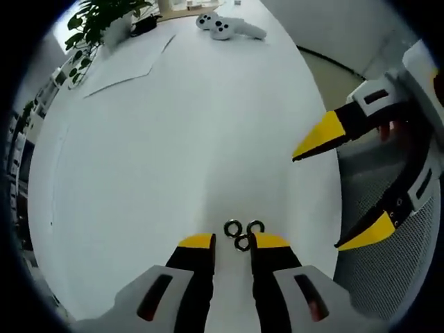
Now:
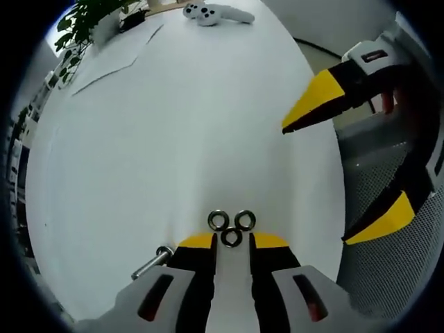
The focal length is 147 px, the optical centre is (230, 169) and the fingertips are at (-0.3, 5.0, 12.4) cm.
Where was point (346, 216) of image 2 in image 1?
[342, 225]
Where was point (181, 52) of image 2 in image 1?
[195, 65]
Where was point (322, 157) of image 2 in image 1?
[323, 175]
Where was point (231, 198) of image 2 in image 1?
[236, 206]
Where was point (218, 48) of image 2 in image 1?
[231, 65]
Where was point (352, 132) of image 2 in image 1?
[352, 152]
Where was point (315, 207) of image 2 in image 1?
[314, 217]
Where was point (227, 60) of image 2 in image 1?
[241, 79]
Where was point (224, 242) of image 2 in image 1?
[237, 246]
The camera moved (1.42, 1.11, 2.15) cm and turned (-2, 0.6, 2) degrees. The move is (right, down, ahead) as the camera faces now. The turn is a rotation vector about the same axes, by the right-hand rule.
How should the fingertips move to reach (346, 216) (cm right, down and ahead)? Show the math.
In image 1: (342, 225)
Lens distortion: too large to triangulate
Depth by eye ≈ 13.0 cm
Right of the camera ≈ 14.0 cm
Down from the camera ≈ 5.7 cm
From the fingertips = (right, down, depth) - fingertips = (14.0, 5.7, 13.0) - (-0.3, 5.0, 12.4) = (14.3, 0.7, 0.6) cm
Between the fingers? no
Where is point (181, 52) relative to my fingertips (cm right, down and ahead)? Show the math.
In image 1: (195, 65)
Lens distortion: too large to triangulate
Depth by eye ≈ 18.0 cm
Right of the camera ≈ -8.3 cm
Down from the camera ≈ -19.8 cm
From the fingertips = (right, down, depth) - fingertips = (-8.3, -19.8, 18.0) - (-0.3, 5.0, 12.4) = (-8.0, -24.8, 5.6) cm
Between the fingers? no
